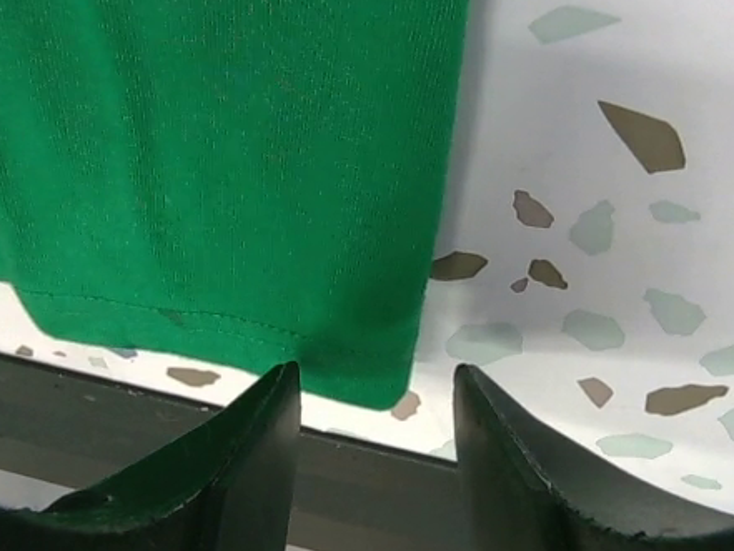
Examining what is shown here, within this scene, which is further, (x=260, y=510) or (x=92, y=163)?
(x=92, y=163)

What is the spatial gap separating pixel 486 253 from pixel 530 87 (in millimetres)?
40

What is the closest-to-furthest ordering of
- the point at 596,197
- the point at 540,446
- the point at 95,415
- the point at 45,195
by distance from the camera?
the point at 540,446
the point at 596,197
the point at 45,195
the point at 95,415

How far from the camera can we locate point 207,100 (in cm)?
11.3

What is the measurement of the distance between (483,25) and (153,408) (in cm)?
17.8

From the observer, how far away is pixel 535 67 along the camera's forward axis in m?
0.100

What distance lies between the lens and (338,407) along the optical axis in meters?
0.199

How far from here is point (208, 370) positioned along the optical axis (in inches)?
7.88

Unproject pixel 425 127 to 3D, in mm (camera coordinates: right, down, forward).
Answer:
(10, -24, 108)

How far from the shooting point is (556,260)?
130 mm

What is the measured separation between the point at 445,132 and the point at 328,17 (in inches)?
1.01

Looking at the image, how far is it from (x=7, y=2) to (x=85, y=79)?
16 mm

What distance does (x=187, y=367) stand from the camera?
20.2 cm

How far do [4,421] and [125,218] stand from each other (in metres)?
0.173

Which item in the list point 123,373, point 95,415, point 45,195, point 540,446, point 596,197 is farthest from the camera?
point 95,415

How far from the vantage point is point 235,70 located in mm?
108

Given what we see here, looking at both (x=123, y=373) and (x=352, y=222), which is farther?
(x=123, y=373)

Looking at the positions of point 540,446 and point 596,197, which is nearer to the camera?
point 540,446

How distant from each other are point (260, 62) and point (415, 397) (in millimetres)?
108

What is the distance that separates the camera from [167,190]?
12.9 centimetres

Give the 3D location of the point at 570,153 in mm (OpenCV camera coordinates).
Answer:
(34, -21, 111)

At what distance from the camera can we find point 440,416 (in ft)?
0.622

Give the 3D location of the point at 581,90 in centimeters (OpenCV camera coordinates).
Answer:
(3.3, -2.9, 10.1)
